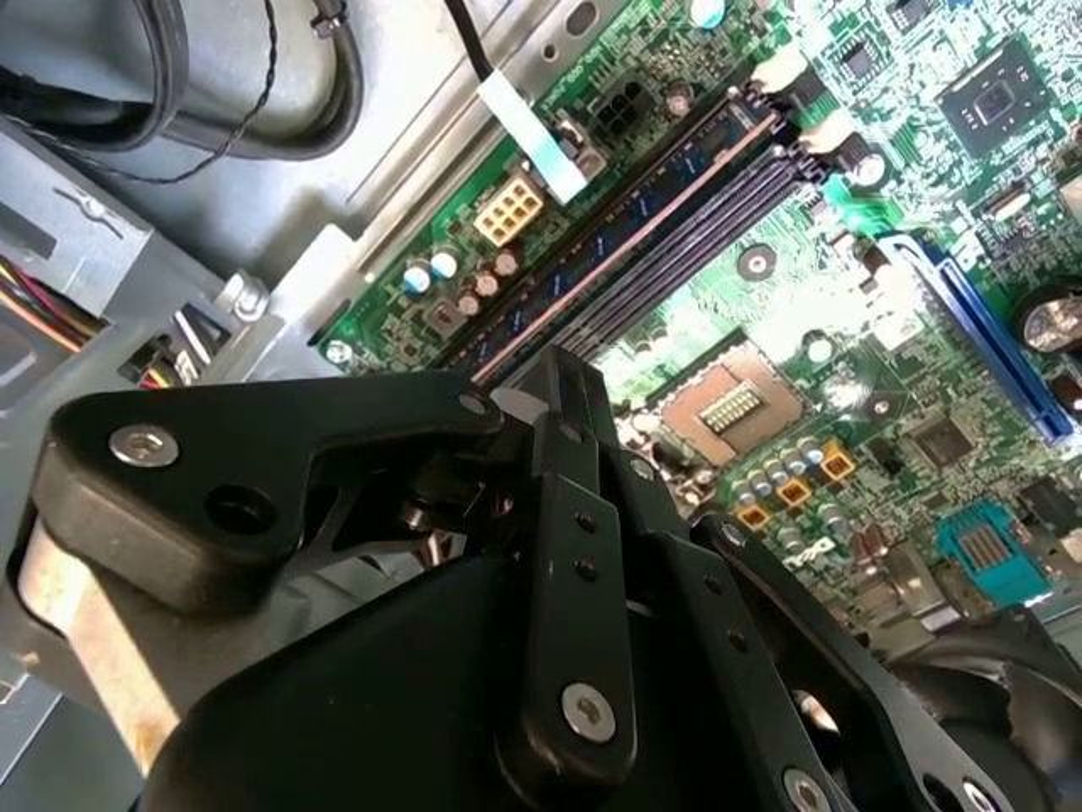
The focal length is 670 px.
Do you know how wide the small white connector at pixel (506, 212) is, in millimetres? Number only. 12
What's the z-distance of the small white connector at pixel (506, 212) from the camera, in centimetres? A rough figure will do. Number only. 19
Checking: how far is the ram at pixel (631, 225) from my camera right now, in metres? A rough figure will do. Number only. 0.17
